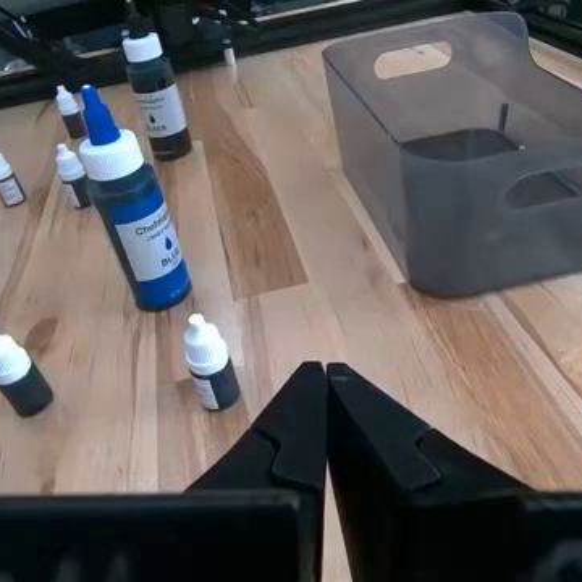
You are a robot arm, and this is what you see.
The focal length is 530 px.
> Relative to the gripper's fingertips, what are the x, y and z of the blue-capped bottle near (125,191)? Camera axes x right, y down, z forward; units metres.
(-0.083, -0.066, 0.138)
